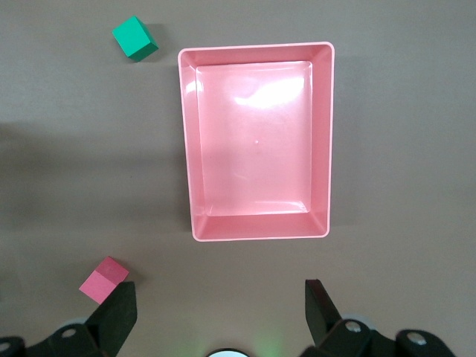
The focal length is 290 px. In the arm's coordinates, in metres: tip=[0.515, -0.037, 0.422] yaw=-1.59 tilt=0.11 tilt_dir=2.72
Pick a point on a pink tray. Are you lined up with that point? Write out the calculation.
Pink tray: pixel (257, 47)
Where the gripper would land: (241, 163)
Gap right in the picture ≈ 0.031 m
Gap up in the picture ≈ 0.197 m
Picture right, in the arm's axes = (cos(yaw), sin(yaw)) = (cos(-1.59), sin(-1.59)) = (-0.019, -1.000)
Picture up, in the arm's axes = (-sin(yaw), cos(yaw)) = (1.000, -0.019)
Move = gap right × picture right + gap up × picture up = 0.031 × (-0.019, -1.000) + 0.197 × (1.000, -0.019) = (0.196, -0.035) m
Goal = tip + move = (0.515, -0.037) + (0.196, -0.035) = (0.711, -0.072) m
Distance to move = √(0.196² + (-0.035)²) = 0.199 m
Lined up (within 0.02 m)? 0.199 ≥ 0.02, so no
